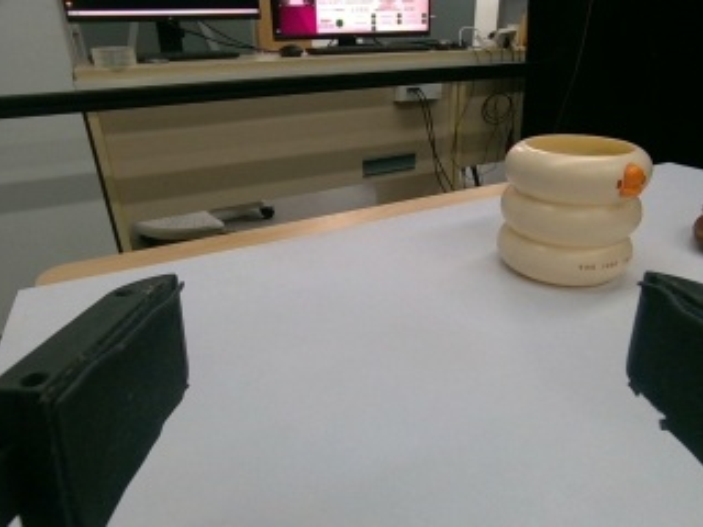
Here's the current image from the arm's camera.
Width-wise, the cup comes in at 9.8 centimeters.
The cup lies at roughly 33.5 centimeters from the camera.
